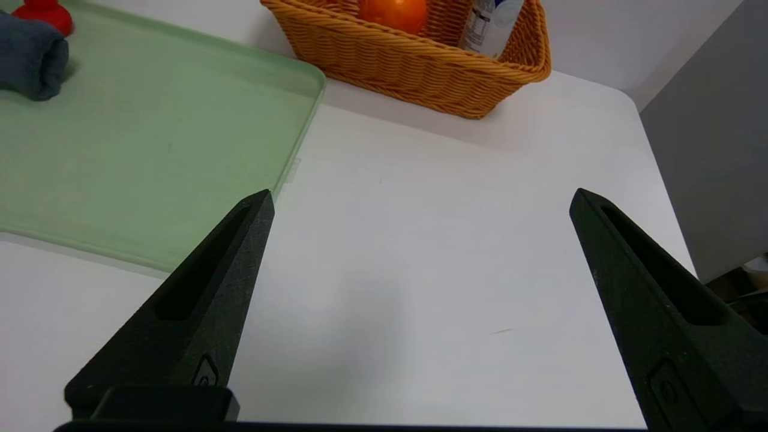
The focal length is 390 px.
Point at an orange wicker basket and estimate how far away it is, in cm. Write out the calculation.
Pixel: (414, 68)
Opposite edges: (300, 59), (550, 59)
Apparent size = 550 - 300 = 250 px
Physical size ≈ 25.9 cm
Depth = focal length · physical size / apparent size = 390 · 25.9 / 250 = 40.4 cm
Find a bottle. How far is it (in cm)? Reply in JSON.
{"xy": [492, 20], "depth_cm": 39.1}
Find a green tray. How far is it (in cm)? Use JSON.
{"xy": [166, 134], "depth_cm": 34.3}
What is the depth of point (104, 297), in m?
0.256
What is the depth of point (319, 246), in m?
0.310
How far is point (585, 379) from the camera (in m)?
0.290
